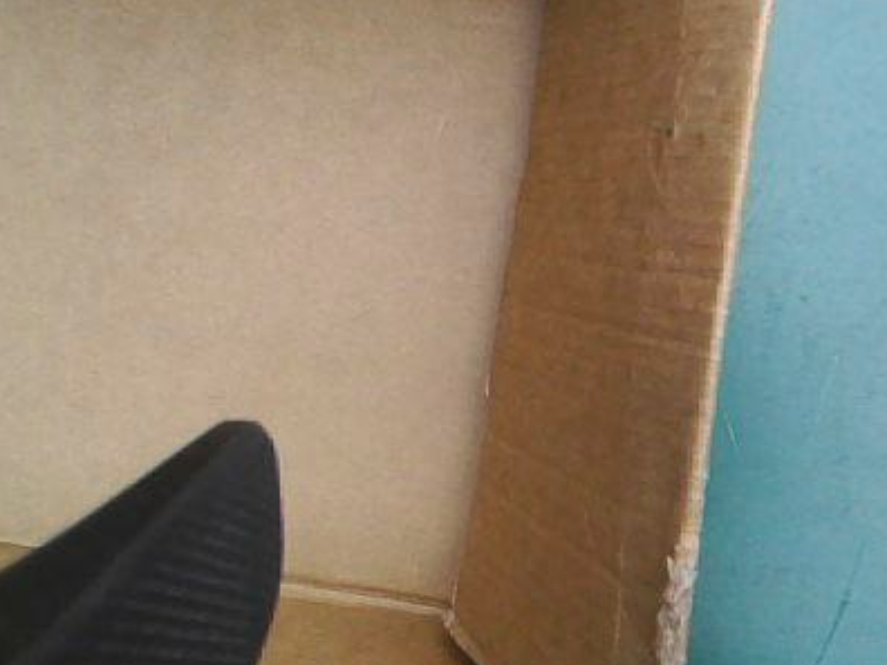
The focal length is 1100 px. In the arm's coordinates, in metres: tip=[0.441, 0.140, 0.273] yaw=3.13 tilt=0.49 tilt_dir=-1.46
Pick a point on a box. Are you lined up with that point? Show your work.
Box: pixel (325, 122)
Spot straight below the gripper: (642, 412)
Error right in the image ≈ -0.091 m
Error up in the image ≈ 0.079 m
Image right, in the arm's axes = (cos(yaw), sin(yaw)) = (cos(3.13), sin(3.13)) = (-1.000, 0.012)
Image up, in the arm's axes = (-sin(yaw), cos(yaw)) = (-0.012, -1.000)
Move = error right * image right + error up * image up = -0.091 * (-1.000, 0.012) + 0.079 * (-0.012, -1.000) = (0.090, -0.080) m
Goal = tip + move = (0.441, 0.140) + (0.090, -0.080) = (0.531, 0.060) m
Distance to move = sqrt(0.090^2 + (-0.080)^2) = 0.120 m
Lined up (within 0.02 m)? 0.120 >= 0.02, so no
